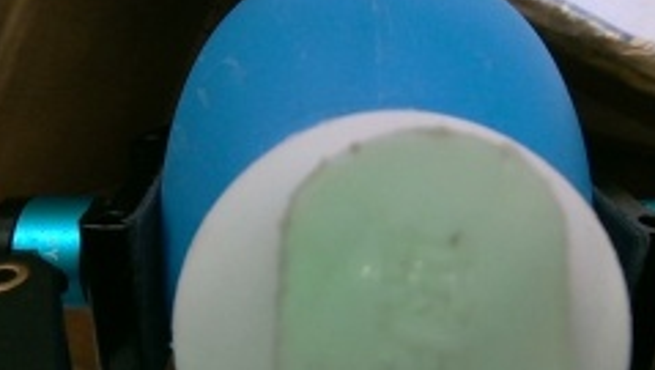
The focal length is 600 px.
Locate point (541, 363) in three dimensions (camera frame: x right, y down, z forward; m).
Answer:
(0.022, 0.018, 0.062)

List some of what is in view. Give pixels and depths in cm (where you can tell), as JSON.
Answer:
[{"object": "blue bottle", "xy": [379, 113]}, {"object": "white cap", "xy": [242, 289], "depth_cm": 6.4}]

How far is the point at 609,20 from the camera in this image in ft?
0.809

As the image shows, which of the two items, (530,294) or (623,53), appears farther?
(623,53)

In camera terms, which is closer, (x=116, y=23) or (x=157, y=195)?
(x=157, y=195)

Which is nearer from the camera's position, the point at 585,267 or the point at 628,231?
the point at 585,267

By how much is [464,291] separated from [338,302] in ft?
0.042

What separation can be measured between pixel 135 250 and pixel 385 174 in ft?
0.129

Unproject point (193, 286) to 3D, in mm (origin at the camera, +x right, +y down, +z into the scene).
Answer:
(-15, 11, 67)

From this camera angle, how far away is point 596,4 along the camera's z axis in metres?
0.246

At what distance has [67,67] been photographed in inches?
5.55

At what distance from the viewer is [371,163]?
0.203ft

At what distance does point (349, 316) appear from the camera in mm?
61

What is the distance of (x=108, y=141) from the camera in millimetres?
192

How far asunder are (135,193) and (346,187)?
0.043m

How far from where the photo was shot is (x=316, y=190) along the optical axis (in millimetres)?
62

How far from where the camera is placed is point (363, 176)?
6.2 centimetres

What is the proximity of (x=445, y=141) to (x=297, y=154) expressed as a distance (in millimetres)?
16
